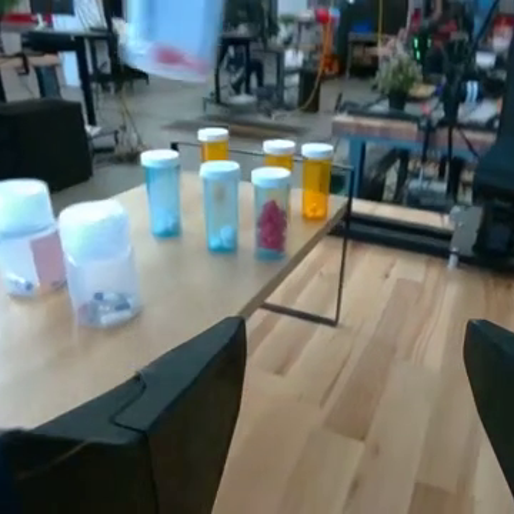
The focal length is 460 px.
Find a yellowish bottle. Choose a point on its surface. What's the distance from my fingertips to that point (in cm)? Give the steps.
Where the fingertips would meet: pixel (365, 341), depth ≈ 11.0 cm
Yellowish bottle: pixel (314, 150), depth ≈ 38.2 cm
Ahead = object depth − fingertip depth = 38.2 − 11.0 = 27.2 cm
Right of the fingertips ≈ -1.7 cm
Down from the fingertips ≈ -11.0 cm
Distance = √(ahead² + right² + down²) = √(27.2² + (-1.7)² + (-11.0)²) = 29.4 cm
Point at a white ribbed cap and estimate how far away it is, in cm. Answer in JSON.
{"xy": [16, 197], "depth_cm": 24.8}
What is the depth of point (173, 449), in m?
0.06
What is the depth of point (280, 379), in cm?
43.3
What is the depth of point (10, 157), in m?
2.89
